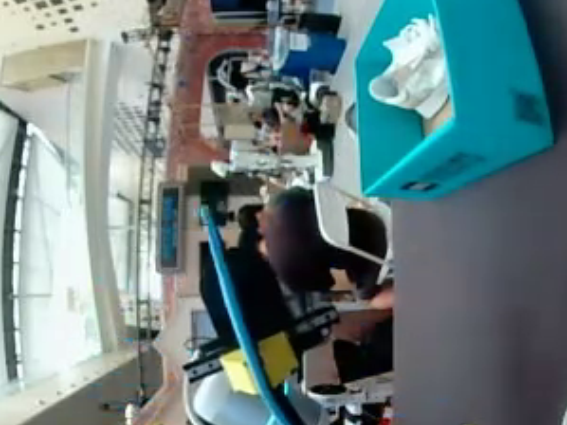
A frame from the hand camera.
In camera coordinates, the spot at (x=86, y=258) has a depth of 7.28 metres.
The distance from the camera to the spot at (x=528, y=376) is 0.40 metres.
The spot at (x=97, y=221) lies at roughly 7.27 metres from the camera.
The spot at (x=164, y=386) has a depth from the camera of 7.27 metres.
